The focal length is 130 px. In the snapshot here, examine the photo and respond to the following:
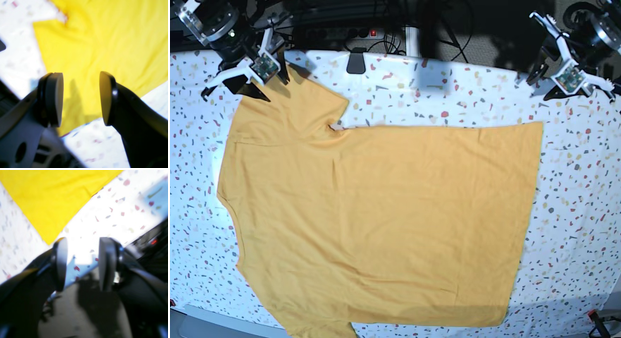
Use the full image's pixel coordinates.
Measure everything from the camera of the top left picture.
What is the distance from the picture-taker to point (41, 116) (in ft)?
0.287

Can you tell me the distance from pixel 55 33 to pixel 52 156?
21.4 centimetres

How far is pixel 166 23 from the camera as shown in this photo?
365mm

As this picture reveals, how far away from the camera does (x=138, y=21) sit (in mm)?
316

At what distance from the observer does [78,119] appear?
237 millimetres

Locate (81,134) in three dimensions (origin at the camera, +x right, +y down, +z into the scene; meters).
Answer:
(-0.005, 0.093, 0.238)

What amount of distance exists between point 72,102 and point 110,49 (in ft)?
0.457

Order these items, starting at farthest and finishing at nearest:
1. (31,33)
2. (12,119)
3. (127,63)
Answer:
(127,63) → (31,33) → (12,119)

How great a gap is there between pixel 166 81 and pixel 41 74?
334mm

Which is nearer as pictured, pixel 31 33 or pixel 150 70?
pixel 31 33

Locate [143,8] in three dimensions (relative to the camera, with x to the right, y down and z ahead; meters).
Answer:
(0.151, -0.191, 0.327)

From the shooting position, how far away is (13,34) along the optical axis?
200 millimetres

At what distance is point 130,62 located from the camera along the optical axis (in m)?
0.302

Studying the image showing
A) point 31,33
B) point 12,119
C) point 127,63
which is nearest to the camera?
point 12,119

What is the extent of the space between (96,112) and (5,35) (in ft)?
0.675

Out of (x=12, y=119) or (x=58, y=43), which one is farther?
(x=58, y=43)

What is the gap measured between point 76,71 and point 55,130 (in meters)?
0.112

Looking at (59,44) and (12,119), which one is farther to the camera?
(59,44)

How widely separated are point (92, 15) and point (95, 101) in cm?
17.1

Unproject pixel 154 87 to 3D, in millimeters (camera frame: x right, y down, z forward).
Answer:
(185, 9, 338)

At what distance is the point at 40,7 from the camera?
0.722 feet

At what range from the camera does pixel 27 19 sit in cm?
21.0

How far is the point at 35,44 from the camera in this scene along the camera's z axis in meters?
0.215
